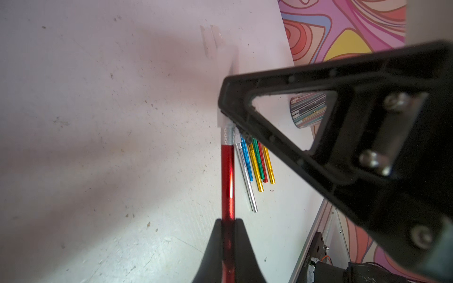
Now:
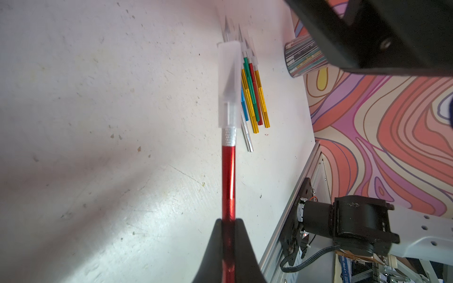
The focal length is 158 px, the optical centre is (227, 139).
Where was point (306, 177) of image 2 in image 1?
[317, 232]
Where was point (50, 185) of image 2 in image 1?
[69, 269]
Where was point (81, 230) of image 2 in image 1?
out of view
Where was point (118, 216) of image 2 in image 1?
out of view
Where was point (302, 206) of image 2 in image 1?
[313, 268]
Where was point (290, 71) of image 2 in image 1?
[296, 123]
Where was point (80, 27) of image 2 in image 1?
[115, 127]
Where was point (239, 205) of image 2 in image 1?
hidden
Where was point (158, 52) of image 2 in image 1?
[173, 132]
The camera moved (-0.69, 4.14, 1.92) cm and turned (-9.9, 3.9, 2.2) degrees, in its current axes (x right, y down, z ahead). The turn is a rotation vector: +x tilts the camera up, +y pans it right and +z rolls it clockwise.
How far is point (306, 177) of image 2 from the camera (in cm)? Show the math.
Match in image 1: (317, 232)
Lens distortion: small, but non-square pixels can throw off triangulation
Estimated depth ≈ 42.2 cm
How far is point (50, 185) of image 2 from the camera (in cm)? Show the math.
Match in image 1: (69, 269)
Lens distortion: small, but non-square pixels can throw off triangulation
Estimated depth ≈ 9.0 cm
